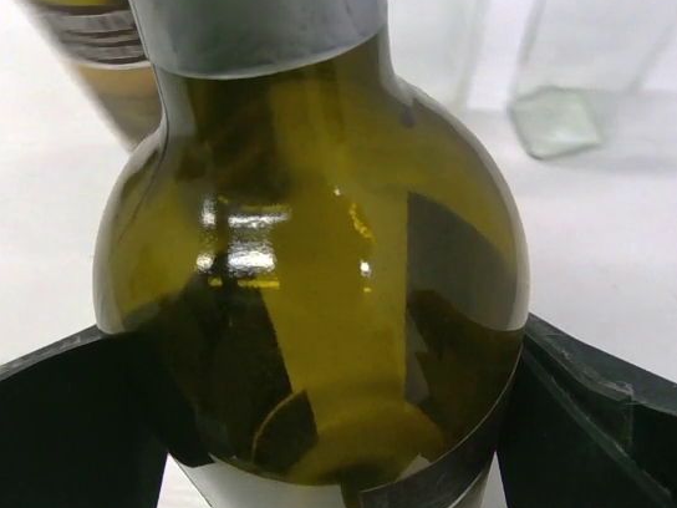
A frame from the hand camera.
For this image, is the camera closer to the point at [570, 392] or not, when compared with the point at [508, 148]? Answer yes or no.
yes
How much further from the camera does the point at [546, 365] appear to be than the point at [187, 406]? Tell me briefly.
Just about 3.1 cm.
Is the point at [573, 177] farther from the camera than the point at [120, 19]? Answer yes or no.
yes
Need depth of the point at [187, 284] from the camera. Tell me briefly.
Close to 6.8 cm.
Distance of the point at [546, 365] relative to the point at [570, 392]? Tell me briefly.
Roughly 1.1 cm in a straight line.
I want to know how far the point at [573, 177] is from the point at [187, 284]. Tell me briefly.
Approximately 31.0 cm.
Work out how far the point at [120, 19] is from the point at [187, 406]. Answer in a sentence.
The distance is about 15.3 cm.
